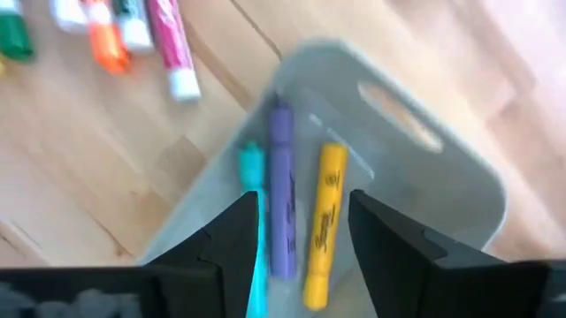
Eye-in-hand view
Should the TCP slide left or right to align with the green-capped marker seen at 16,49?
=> left
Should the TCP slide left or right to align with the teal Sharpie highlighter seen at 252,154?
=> left
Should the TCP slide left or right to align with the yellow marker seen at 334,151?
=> right
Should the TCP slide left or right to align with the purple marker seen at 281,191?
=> left
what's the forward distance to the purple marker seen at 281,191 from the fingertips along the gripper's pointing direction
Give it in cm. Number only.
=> 7.5
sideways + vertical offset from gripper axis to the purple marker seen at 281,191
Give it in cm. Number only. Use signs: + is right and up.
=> -1.1, -3.3
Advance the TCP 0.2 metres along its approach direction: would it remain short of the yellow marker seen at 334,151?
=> no
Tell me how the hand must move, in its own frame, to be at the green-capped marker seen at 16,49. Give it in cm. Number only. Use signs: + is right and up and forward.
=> -17.5, 5.6, 9.3
